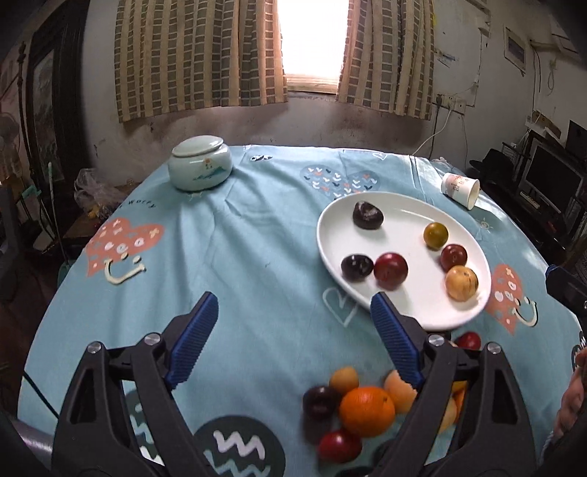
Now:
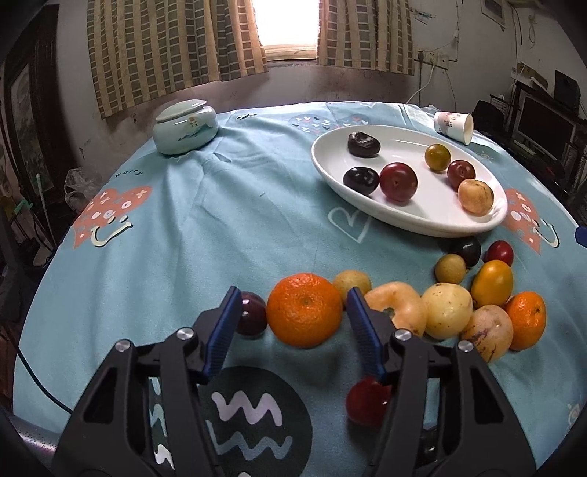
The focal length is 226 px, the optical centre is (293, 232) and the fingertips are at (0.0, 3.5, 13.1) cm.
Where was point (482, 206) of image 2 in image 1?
[464, 295]
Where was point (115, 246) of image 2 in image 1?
[129, 290]
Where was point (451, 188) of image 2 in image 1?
[441, 270]
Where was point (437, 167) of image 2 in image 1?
[433, 245]
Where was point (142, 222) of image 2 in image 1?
[155, 268]
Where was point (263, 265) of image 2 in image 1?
[262, 336]
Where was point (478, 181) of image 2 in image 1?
[467, 269]
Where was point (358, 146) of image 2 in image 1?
[363, 219]
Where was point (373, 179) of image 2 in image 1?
[368, 268]
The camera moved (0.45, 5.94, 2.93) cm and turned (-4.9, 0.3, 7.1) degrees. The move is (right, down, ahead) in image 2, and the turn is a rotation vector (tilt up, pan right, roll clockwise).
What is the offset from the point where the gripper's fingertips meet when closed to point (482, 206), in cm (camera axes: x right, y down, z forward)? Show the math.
In image 1: (464, 295)
Lens distortion: too large to triangulate
Estimated depth ≈ 17.7 cm
Right of the camera ≈ 20.2 cm
Down from the camera ≈ -2.8 cm
From the fingertips = (right, down, depth) − fingertips = (20.2, -2.8, 17.7) − (0.0, 3.5, 13.1) = (20.2, -6.3, 4.6) cm
Is that point where the fingertips would close? no
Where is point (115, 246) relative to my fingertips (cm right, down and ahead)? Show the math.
In image 1: (129, 290)
Lens distortion: too large to triangulate
Estimated depth ≈ 19.4 cm
Right of the camera ≈ -19.8 cm
Down from the camera ≈ 1.5 cm
From the fingertips = (right, down, depth) − fingertips = (-19.8, 1.5, 19.4) − (0.0, 3.5, 13.1) = (-19.8, -2.0, 6.3) cm
Is that point where the fingertips would close? no
